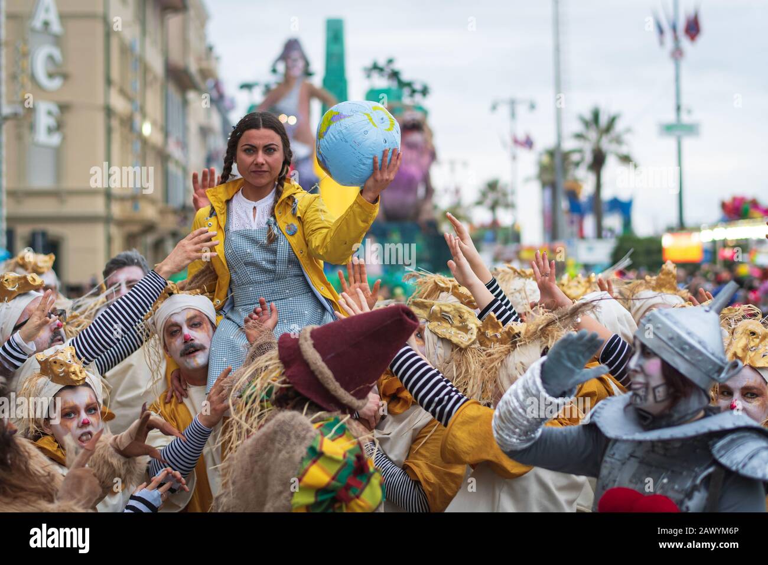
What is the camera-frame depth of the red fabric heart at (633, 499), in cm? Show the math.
Edges: (597, 505), (677, 505)
Actual size parallel to the image plane ~ 22.4 cm
Size in pixels = 677 - 597 = 80 px
Focal length ~ 820 px
Depth = focal length * actual size / size in pixels = 820 * 22.4 / 80 = 229.6 cm
